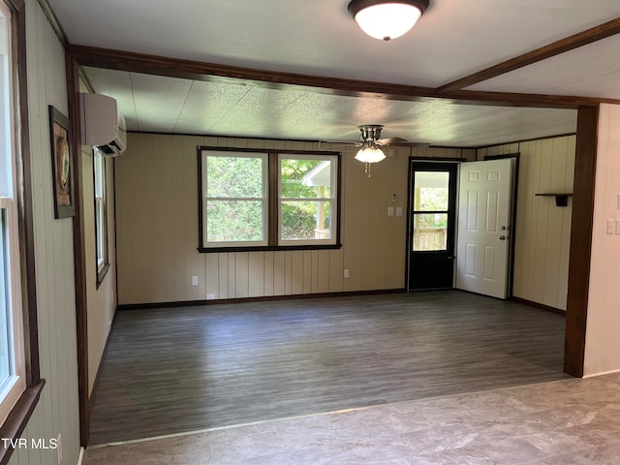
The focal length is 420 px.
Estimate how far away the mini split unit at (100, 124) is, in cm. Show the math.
Opposite edges: (105, 95), (105, 154)
Real size ~ 32.9 cm
Size in the image = 154 - 95 = 59 px
Depth = focal length * real size / size in the image = 420 * 32.9 / 59 = 234.2 cm
